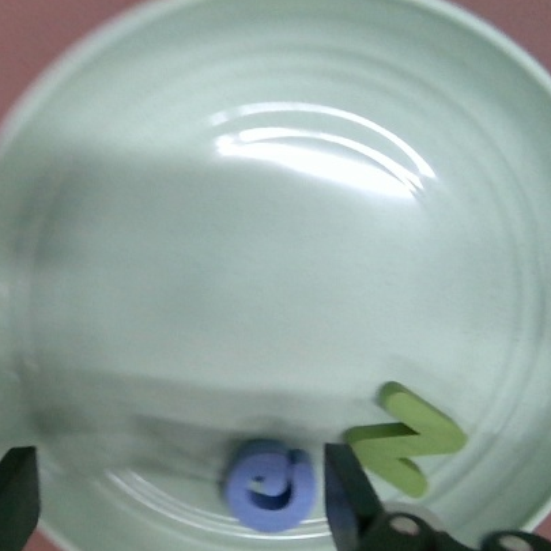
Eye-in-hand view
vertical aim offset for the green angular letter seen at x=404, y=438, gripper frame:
up by 0.3cm
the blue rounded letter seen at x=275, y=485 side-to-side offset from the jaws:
right by 3.1cm
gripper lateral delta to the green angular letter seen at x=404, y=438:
right by 7.2cm
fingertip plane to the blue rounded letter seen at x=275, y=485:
0.7cm
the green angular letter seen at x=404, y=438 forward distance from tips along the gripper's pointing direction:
0.5cm
